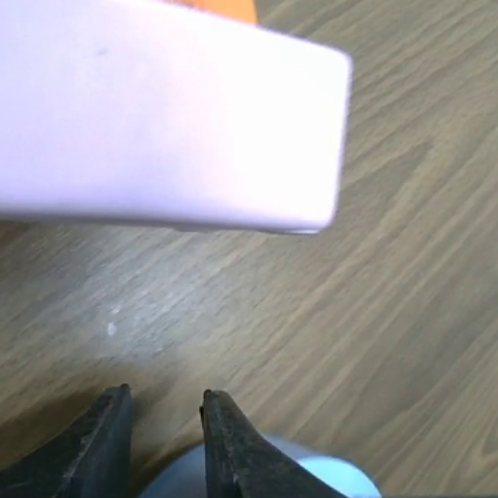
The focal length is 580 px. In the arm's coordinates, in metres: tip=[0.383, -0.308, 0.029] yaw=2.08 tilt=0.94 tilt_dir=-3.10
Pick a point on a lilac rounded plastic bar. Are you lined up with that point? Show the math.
Lilac rounded plastic bar: pixel (8, 106)
Spot straight below the gripper: (143, 390)
Error right in the image ~ -0.054 m
Error up in the image ~ 0.049 m
Image right, in the arm's axes = (cos(yaw), sin(yaw)) = (cos(2.08), sin(2.08)) = (-0.487, 0.873)
Image up, in the arm's axes = (-sin(yaw), cos(yaw)) = (-0.873, -0.487)
Move = error right * image right + error up * image up = -0.054 * (-0.487, 0.873) + 0.049 * (-0.873, -0.487) = (-0.016, -0.071) m
Goal = tip + move = (0.383, -0.308) + (-0.016, -0.071) = (0.367, -0.379) m
Distance to move = sqrt((-0.016)**2 + (-0.071)**2) = 0.073 m
Lined up (within 0.02 m)? 0.073 >= 0.02, so no
